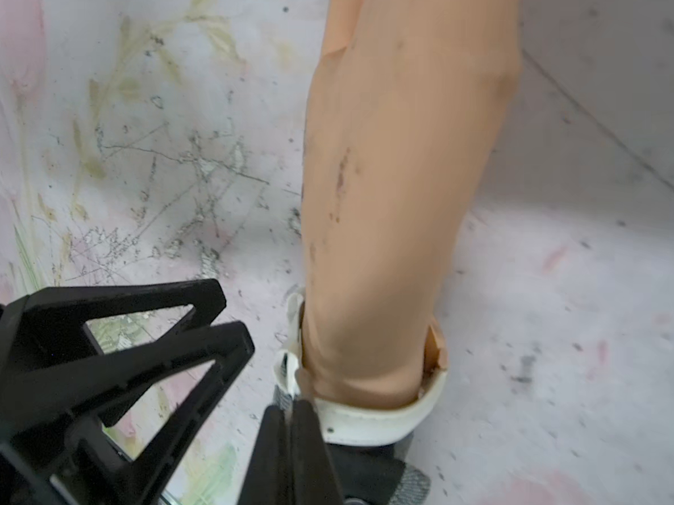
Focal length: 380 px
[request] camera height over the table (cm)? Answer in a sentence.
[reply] The camera is 14.1 centimetres above the table.
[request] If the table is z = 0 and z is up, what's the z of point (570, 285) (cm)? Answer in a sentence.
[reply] Measured up from the table, point (570, 285) is at 0.0 centimetres.
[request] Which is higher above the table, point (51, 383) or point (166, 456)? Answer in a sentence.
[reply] Of point (51, 383) and point (166, 456), point (51, 383) is higher.
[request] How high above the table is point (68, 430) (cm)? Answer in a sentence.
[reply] Measured up from the table, point (68, 430) is at 10.9 centimetres.
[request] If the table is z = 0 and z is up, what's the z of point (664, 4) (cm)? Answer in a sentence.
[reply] Measured up from the table, point (664, 4) is at 0.0 centimetres.
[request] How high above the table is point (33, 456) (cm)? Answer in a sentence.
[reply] Measured up from the table, point (33, 456) is at 11.8 centimetres.
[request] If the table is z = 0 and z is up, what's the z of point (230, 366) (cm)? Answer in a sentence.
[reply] Point (230, 366) is 5.5 centimetres above the table.
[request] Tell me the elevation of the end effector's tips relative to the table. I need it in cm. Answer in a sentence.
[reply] The tool tip's height over the table is 8.1 centimetres.
